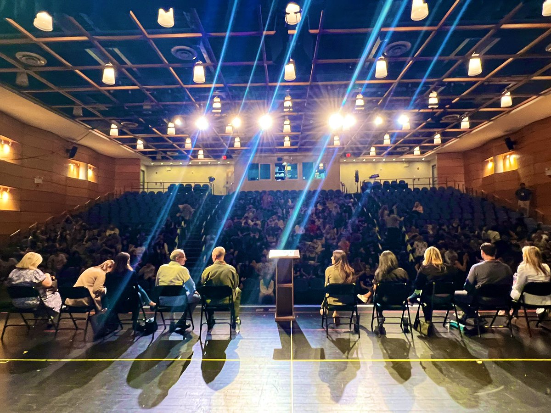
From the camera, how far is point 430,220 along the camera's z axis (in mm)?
9062

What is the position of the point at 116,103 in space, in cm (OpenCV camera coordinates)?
(-409, -264, 828)

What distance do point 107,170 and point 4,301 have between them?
37.1 feet

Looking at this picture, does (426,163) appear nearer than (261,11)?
No

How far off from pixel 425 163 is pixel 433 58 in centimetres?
1222

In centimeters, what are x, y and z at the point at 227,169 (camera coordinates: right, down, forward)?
(-266, -207, 1806)

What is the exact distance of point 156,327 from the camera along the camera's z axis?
172 inches

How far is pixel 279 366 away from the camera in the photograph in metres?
3.19

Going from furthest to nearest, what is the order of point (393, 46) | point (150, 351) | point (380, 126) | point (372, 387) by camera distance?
point (380, 126), point (393, 46), point (150, 351), point (372, 387)

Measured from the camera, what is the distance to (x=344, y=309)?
13.9ft

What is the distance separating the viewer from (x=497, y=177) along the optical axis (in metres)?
12.2

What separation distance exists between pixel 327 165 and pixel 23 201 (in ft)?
40.5

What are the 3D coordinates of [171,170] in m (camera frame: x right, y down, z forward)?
(-5.76, -2.03, 17.94)

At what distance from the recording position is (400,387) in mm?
2754

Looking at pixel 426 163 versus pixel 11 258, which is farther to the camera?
pixel 426 163

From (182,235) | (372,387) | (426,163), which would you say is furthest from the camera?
(426,163)

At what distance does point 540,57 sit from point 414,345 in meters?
5.88

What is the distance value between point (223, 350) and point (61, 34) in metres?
5.51

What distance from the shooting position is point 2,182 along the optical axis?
8594 mm

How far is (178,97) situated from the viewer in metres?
8.03

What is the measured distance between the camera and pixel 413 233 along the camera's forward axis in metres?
7.92

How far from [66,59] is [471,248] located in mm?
9397

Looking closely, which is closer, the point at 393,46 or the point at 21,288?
the point at 21,288
